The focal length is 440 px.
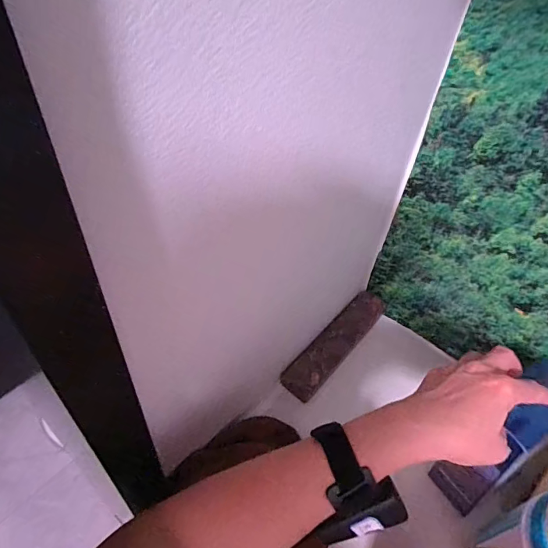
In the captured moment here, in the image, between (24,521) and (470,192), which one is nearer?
(470,192)

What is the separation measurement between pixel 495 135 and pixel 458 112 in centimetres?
4.3

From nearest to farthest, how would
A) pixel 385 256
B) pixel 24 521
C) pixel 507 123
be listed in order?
pixel 507 123
pixel 385 256
pixel 24 521

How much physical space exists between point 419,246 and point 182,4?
467 mm

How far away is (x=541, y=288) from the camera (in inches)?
19.55

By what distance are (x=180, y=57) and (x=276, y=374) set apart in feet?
1.435

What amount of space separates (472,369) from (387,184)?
230 mm

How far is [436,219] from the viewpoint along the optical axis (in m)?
0.533

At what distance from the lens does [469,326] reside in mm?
590

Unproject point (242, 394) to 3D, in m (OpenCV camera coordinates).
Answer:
(-0.036, 0.139, 0.507)

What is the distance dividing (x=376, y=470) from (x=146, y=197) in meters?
0.251

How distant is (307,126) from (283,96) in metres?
0.042

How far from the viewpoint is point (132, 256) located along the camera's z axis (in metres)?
0.223

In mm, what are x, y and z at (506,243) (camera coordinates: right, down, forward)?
(261, -34, 492)

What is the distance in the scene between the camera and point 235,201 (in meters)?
0.276

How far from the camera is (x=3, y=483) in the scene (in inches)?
48.96

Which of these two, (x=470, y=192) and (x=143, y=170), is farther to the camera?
(x=470, y=192)

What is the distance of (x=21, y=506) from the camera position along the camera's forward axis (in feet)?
4.075

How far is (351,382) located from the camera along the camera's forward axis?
1.957 ft

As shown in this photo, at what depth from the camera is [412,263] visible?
1.957 feet

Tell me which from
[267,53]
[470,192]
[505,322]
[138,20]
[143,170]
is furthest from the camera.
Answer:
[505,322]

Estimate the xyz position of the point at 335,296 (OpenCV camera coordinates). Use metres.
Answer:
(0.085, 0.031, 0.601)
